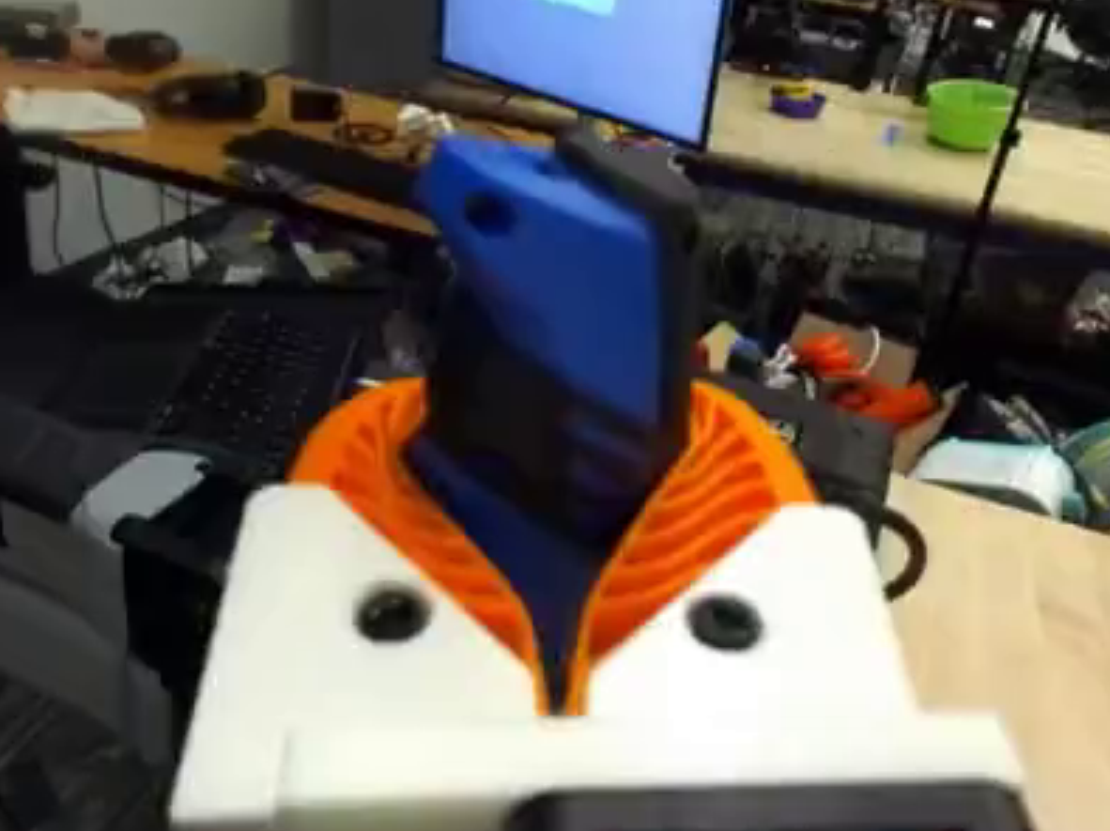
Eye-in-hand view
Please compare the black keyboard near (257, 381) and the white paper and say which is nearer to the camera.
It's the black keyboard.

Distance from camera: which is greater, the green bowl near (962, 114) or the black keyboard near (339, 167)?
The green bowl is the more distant one.

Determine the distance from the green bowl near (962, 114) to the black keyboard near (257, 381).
Roughly 215.4 centimetres in a straight line.

